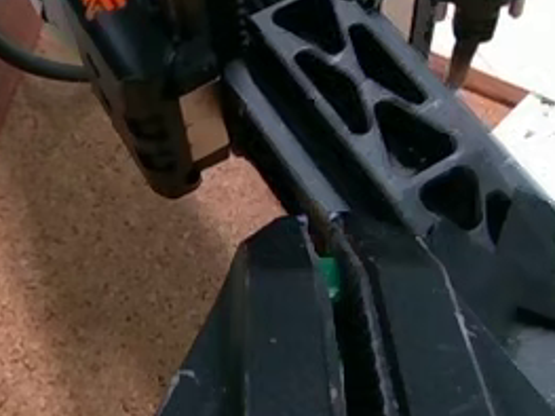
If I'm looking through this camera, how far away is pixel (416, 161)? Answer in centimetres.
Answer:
Approximately 11.1 cm.
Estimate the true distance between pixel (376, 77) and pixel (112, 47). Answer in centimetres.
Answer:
Approximately 3.8 cm.
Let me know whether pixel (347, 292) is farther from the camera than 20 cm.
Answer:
No.
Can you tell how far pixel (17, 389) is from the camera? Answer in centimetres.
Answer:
Approximately 17.6 cm.
